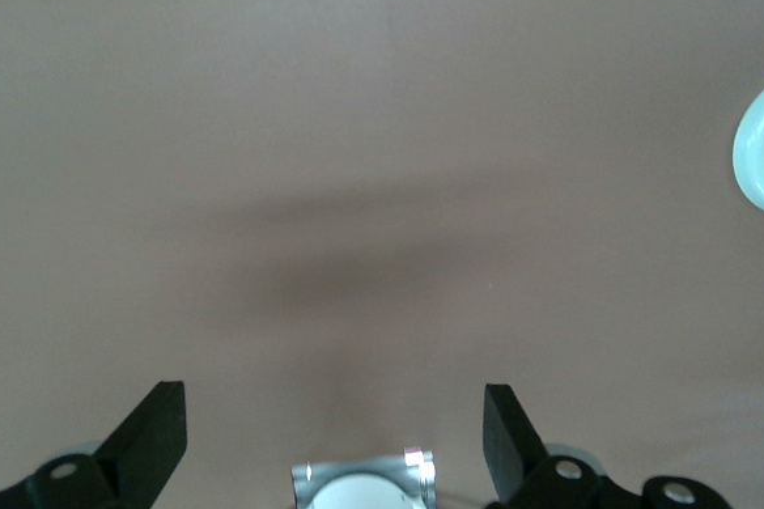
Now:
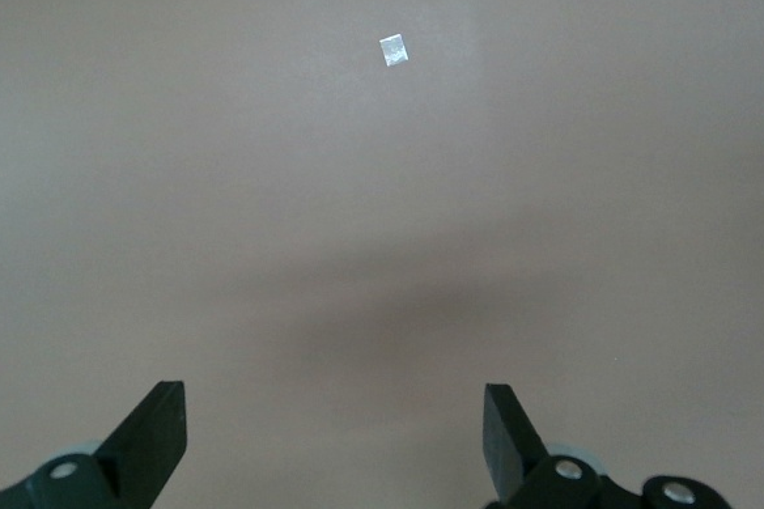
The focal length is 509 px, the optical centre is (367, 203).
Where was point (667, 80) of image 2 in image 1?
[566, 18]
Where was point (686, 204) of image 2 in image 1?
[569, 144]
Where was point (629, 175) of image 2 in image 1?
[520, 111]
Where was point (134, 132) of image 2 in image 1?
[9, 16]
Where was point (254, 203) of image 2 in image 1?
[142, 105]
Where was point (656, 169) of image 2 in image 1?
[545, 107]
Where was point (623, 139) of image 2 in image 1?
[517, 73]
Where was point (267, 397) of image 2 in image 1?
[153, 301]
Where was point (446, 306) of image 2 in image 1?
[333, 225]
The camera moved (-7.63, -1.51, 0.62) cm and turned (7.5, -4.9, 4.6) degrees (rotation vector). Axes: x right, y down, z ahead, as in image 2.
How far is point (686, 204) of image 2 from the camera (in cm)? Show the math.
Match in image 1: (569, 144)
Lens distortion: small
With the camera's turn undone = (569, 144) rotated by (-7.5, 4.9, -4.6) degrees = (616, 192)
Parallax in x = 616 - 686 = -70 px
Pixels from centre = 616 - 367 = 249 px
Depth = (focal length * move right - pixels from centre * move ahead) / parallax = (509 * (-7.63) - 249 * 0.62) / (-70) = (-3883.67 - 154.38) / (-70) = -4038.05 / (-70) = 57.7 cm
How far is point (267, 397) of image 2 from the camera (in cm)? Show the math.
Match in image 1: (153, 301)
Lens distortion: small
With the camera's turn undone = (153, 301) rotated by (-7.5, 4.9, -4.6) degrees = (207, 383)
Parallax in x = 207 - 267 = -60 px
Pixels from centre = 207 - 367 = -160 px
Depth = (focal length * move right - pixels from centre * move ahead) / parallax = (509 * (-7.63) - (-160) * 0.62) / (-60) = (-3883.67 - (-99.2)) / (-60) = -3784.47 / (-60) = 63.1 cm
